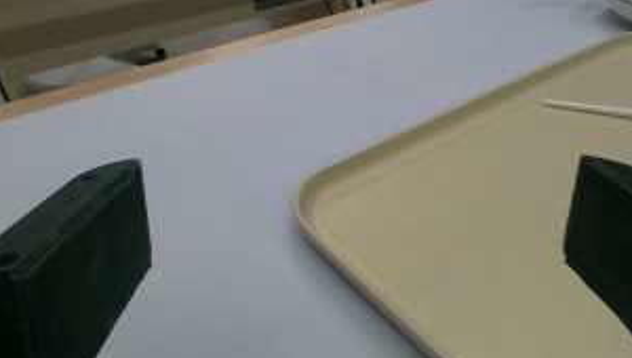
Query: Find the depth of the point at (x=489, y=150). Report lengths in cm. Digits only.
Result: 27.9
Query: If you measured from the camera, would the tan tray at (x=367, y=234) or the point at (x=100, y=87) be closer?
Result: tan tray at (x=367, y=234)
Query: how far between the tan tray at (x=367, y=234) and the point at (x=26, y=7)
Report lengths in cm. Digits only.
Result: 126.9
